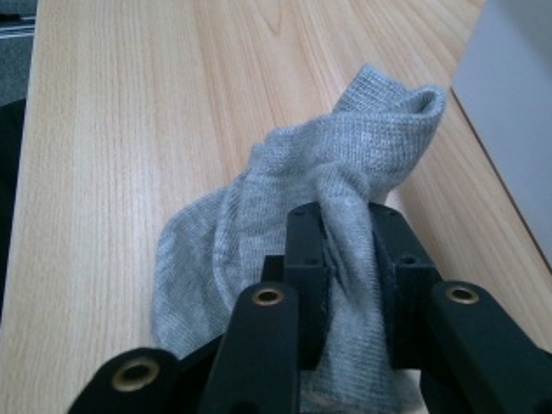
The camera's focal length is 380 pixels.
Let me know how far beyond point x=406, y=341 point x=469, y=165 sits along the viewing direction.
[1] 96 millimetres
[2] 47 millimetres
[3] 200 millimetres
[1]
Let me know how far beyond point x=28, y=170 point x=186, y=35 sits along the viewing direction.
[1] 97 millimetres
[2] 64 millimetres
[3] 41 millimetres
[3]
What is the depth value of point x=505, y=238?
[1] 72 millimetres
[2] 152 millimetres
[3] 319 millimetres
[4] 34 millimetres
[2]
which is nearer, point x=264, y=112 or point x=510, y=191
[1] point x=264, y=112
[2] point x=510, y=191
[2]
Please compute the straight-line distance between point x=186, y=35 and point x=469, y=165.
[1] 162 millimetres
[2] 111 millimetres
[1]
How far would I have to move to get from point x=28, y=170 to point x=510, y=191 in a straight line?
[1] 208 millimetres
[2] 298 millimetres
[1]
